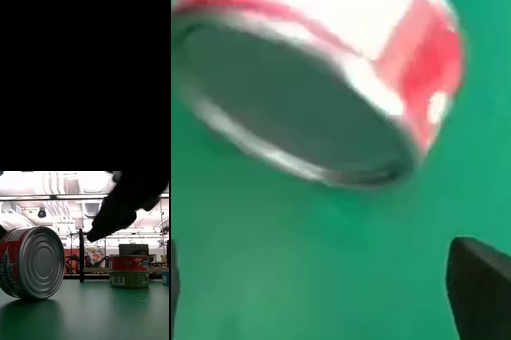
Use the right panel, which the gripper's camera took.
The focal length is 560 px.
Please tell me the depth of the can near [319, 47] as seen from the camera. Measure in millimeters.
Roughly 127 mm from the viewpoint.
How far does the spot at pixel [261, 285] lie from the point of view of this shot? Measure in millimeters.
Looks like 184 mm.
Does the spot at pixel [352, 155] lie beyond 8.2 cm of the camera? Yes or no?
Yes
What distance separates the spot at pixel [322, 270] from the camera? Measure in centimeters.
Maybe 18.9 cm.
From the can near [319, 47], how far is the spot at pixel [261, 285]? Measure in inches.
Best guess: 3.6 in.
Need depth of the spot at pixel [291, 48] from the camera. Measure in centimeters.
That's 12.9 cm.
